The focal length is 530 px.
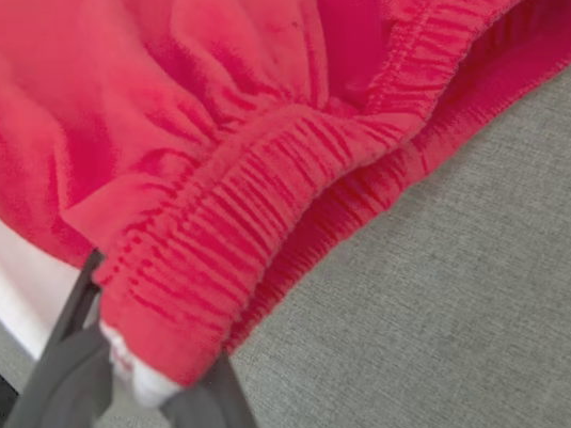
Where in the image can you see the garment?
(153, 46)

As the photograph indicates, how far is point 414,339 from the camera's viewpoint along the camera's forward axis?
0.20m

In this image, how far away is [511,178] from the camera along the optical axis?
0.20 meters

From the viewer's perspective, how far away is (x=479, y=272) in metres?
0.20

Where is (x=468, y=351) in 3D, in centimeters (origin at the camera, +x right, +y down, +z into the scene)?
(5.7, 4.5, 19.0)

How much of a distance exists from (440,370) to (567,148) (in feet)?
0.27

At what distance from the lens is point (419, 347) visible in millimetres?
195

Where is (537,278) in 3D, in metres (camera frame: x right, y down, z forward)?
(0.077, 0.020, 0.189)

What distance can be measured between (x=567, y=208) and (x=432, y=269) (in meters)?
0.04

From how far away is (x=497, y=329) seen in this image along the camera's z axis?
18.9cm

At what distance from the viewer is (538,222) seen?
0.19 meters

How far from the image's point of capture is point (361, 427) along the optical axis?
193 mm

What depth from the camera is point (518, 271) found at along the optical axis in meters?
0.19
